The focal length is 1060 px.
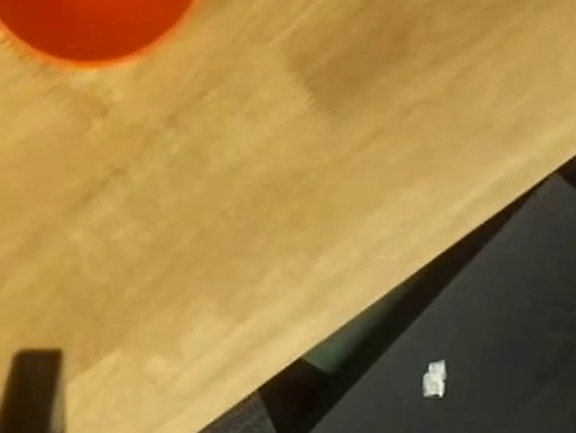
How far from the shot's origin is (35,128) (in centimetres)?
44.1

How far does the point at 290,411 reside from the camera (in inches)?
36.38

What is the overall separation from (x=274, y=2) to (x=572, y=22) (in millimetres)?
136

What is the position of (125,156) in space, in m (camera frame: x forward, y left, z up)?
(0.459, 0.071, 0.026)

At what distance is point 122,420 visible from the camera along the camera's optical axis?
1.717 ft

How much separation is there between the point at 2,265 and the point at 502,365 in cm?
54.9

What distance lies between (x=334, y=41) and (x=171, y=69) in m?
0.071

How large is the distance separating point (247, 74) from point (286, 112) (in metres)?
0.026

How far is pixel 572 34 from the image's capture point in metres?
0.493

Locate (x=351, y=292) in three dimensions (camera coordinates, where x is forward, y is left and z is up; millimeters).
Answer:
(526, -30, -37)

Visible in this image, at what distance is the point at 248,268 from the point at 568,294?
460 millimetres

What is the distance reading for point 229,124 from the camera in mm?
466

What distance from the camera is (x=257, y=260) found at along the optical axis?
19.78 inches

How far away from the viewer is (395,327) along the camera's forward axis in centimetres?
87.6

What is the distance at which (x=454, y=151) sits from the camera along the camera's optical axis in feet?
1.658

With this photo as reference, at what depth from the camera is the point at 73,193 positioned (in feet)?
1.508

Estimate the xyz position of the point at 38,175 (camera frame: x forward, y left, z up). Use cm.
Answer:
(45.1, 10.8, 1.8)

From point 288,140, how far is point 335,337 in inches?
17.34
